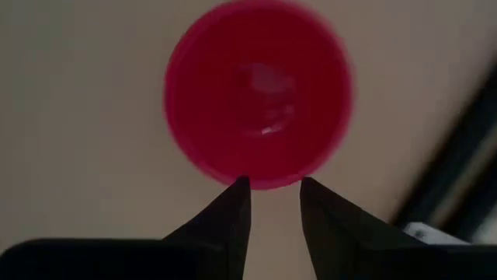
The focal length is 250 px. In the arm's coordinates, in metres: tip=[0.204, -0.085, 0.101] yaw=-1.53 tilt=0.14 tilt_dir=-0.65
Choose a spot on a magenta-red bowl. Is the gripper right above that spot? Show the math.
Magenta-red bowl: pixel (258, 105)
Spot straight below the gripper: (254, 139)
Error right in the picture ≈ 0.004 m
Error up in the picture ≈ 0.025 m
Picture right, in the arm's axes = (cos(yaw), sin(yaw)) = (cos(-1.53), sin(-1.53)) = (0.041, -0.999)
Picture up, in the arm's axes = (-sin(yaw), cos(yaw)) = (0.999, 0.041)
Move = error right * picture right + error up * picture up = 0.004 * (0.041, -0.999) + 0.025 * (0.999, 0.041) = (0.025, -0.003) m
Goal = tip + move = (0.204, -0.085) + (0.025, -0.003) = (0.229, -0.088) m
Distance to move = sqrt(0.025^2 + (-0.003)^2) = 0.025 m
Lined up (within 0.02 m)? 0.025 >= 0.02, so no
